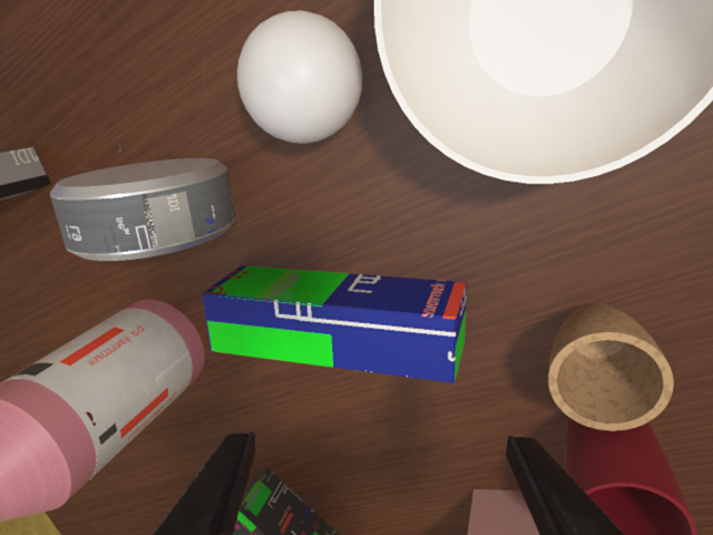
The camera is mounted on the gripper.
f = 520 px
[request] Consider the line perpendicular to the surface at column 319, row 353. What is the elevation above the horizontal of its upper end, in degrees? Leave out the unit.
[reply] 90
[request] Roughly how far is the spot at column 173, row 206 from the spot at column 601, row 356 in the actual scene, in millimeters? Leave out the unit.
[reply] 223
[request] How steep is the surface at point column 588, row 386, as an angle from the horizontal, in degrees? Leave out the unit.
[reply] 80
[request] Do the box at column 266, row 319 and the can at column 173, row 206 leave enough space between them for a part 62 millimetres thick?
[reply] no
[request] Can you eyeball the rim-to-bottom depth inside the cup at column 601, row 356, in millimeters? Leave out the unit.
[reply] 45
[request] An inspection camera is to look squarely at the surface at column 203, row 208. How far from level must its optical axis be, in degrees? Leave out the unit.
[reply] 15
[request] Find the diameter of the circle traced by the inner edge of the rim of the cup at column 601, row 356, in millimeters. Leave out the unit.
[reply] 41
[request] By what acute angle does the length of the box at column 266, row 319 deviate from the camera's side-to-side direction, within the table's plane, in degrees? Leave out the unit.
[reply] 3
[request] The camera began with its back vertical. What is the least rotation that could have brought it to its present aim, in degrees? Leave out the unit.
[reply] 63
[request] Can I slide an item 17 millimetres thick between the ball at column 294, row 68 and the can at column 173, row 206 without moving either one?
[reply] yes
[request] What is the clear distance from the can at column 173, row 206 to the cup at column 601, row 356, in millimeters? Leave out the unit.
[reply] 168
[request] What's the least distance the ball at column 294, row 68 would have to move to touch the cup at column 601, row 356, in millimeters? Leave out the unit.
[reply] 138
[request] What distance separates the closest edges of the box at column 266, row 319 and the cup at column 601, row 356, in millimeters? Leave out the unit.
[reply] 42
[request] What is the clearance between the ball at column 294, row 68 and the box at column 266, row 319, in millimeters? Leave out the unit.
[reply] 77
